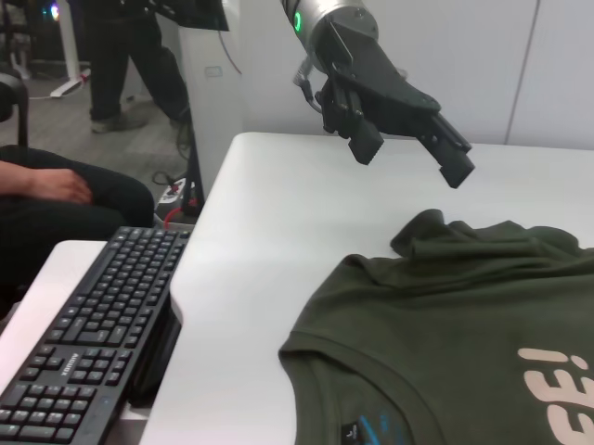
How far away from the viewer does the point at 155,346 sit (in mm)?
704

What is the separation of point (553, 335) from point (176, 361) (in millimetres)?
294

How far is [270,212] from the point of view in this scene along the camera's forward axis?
0.612 metres

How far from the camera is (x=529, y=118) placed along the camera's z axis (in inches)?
30.47

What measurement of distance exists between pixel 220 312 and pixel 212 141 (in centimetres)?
115.3

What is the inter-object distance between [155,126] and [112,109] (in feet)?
0.660

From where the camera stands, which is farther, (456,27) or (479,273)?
(456,27)

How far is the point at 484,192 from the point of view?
0.671 meters

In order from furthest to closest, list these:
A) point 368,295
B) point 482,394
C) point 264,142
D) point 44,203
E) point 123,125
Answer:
point 123,125, point 44,203, point 264,142, point 368,295, point 482,394

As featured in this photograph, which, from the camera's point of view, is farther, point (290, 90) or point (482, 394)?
point (290, 90)

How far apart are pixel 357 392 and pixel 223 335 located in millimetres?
117

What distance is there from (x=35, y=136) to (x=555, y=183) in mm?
2368

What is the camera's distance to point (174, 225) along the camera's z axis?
1.745m

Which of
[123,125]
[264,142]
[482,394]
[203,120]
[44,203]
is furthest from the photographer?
[123,125]

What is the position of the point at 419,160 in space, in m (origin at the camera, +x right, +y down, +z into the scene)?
(0.154, -0.084, 0.745)

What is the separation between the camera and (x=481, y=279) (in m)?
0.506

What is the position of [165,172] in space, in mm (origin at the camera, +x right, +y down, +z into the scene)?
(-533, -199, 2198)

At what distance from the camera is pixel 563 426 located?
1.214 ft

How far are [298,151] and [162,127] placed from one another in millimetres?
2026

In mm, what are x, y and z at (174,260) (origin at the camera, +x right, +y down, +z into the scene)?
(-192, 54, 842)

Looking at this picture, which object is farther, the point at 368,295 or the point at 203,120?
the point at 203,120

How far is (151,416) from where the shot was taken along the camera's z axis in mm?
376

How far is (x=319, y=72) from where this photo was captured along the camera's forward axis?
0.767 m
